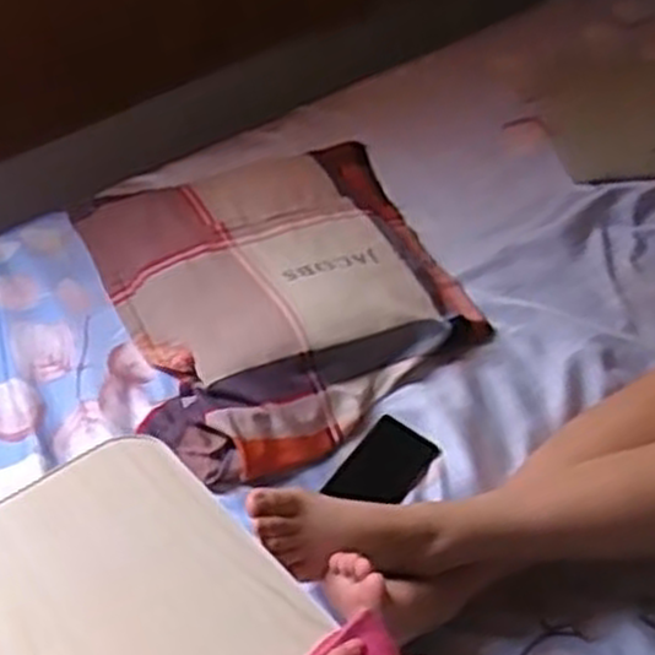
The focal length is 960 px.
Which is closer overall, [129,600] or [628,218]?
[129,600]

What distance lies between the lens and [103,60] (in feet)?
5.931

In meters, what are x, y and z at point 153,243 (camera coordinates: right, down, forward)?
(-0.215, -0.103, 1.178)

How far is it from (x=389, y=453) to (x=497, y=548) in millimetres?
189

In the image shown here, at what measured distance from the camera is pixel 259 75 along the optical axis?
1.699 meters

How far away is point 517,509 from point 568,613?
0.137 m

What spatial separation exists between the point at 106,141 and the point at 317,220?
0.617m

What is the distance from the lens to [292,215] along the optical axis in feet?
3.981

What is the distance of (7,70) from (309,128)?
2.144 ft

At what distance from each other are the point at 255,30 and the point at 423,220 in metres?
0.799

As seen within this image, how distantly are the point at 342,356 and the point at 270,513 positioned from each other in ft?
1.042

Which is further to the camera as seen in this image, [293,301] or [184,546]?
[293,301]

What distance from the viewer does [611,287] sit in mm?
1244

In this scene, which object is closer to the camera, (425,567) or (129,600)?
(129,600)

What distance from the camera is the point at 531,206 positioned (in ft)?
4.397

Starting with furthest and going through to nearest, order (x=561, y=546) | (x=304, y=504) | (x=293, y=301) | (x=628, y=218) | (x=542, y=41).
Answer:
(x=542, y=41) > (x=628, y=218) > (x=293, y=301) > (x=561, y=546) > (x=304, y=504)

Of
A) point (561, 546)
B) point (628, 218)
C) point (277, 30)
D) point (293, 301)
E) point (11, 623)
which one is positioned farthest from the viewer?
point (277, 30)

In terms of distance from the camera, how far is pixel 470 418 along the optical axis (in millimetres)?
1106

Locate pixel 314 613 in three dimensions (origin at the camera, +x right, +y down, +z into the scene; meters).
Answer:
(-0.009, 0.200, 0.660)

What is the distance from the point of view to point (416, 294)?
116.6 centimetres

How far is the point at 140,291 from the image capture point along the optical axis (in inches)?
44.96

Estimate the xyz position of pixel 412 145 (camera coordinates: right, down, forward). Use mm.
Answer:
(120, -260, 1412)

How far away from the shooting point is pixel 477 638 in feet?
3.035
